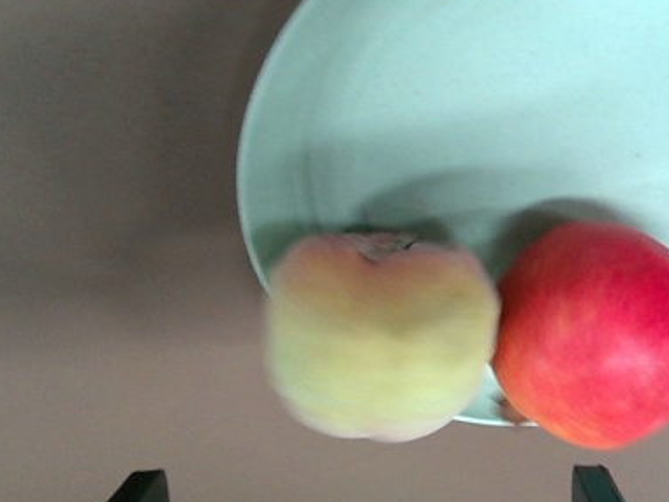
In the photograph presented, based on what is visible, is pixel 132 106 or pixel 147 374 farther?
pixel 147 374

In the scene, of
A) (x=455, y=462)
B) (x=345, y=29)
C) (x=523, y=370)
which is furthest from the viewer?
(x=455, y=462)

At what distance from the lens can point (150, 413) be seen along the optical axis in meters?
0.338

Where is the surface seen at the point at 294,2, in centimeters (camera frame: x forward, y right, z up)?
(21.2, -1.2, 7.7)

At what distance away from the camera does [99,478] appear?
1.221 feet

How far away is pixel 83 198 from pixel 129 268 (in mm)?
35

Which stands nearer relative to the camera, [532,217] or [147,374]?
[532,217]

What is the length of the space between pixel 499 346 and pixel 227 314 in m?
0.118

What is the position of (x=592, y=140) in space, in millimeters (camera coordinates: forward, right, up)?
(233, 92, 40)

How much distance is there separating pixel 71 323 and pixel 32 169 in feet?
0.249

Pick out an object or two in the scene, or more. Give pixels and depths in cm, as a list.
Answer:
- yellowish peach (377, 339): 21.4 cm
- red apple (604, 335): 21.2 cm
- pale green plate (604, 37): 20.9 cm

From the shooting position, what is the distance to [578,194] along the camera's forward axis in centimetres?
24.7

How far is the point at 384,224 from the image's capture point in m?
0.259

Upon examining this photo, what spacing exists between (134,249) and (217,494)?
16.6 cm

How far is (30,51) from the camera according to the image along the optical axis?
0.749ft

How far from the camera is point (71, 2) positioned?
217 millimetres

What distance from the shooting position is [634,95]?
0.221 m

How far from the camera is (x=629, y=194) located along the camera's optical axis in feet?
0.804
